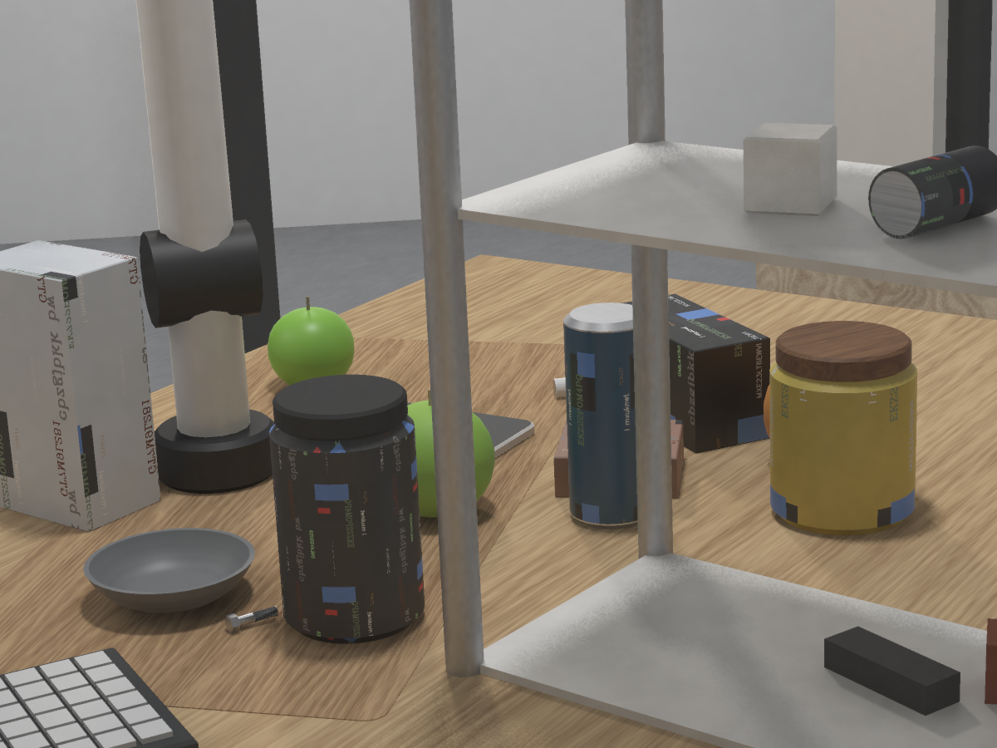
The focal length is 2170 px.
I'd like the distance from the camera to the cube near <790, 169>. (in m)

Approximately 1.04 m.

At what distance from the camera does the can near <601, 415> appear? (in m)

I'd say 1.33 m.

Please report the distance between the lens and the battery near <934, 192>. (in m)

0.98 m from the camera.

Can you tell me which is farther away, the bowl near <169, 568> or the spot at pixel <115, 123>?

Probably the spot at pixel <115, 123>.

